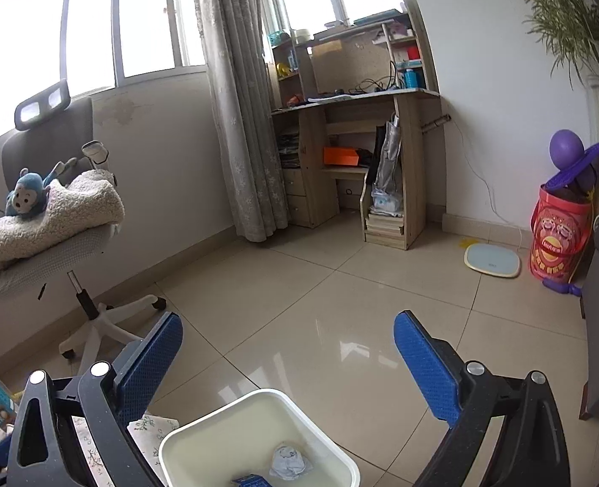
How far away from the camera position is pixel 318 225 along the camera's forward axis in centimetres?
160.1

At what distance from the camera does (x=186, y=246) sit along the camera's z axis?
4.641ft

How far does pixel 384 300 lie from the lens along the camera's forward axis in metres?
0.895

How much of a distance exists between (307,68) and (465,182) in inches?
47.69

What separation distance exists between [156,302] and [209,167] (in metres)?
0.830

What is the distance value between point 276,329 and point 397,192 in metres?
0.769

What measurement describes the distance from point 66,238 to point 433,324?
3.613 feet

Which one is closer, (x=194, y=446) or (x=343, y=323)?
(x=194, y=446)

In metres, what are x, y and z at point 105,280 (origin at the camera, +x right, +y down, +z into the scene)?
(-1.018, 0.196, 1.082)

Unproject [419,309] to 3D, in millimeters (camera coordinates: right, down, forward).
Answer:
(410, 226, 806)

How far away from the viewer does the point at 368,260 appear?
1.148 metres

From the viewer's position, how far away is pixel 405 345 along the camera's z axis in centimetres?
9.9

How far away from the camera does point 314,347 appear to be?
0.760 metres

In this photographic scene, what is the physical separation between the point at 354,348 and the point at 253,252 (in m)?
0.844

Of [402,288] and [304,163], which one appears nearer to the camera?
[402,288]

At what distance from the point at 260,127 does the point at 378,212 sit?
29.68 inches

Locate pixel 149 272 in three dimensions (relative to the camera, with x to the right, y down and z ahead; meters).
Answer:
(-0.820, 0.159, 1.260)

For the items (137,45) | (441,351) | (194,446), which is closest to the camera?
(441,351)

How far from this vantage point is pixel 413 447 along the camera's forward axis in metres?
0.404

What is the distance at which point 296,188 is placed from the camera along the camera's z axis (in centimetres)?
150.0

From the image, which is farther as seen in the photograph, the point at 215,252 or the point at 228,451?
the point at 215,252

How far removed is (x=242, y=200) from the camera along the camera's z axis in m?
1.320

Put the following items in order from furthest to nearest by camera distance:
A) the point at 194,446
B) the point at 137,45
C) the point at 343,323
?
1. the point at 137,45
2. the point at 343,323
3. the point at 194,446
